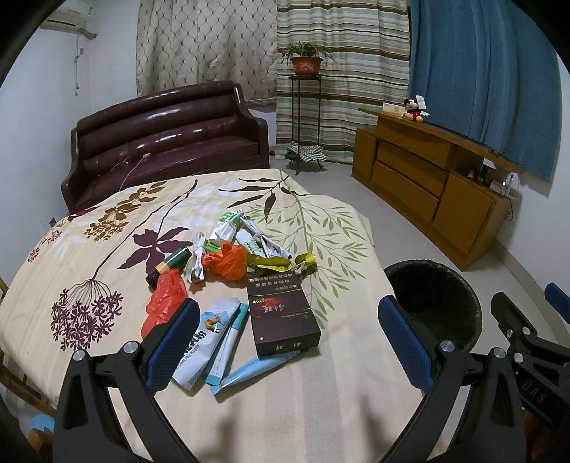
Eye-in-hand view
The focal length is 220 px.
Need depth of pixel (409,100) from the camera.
Around 117.4 cm
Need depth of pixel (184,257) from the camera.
Around 25.6 cm
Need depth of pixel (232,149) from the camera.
Around 169.1 cm
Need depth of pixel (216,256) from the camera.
Around 25.0 cm
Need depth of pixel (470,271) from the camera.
Around 99.6 cm
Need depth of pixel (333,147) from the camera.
Around 214.9 cm
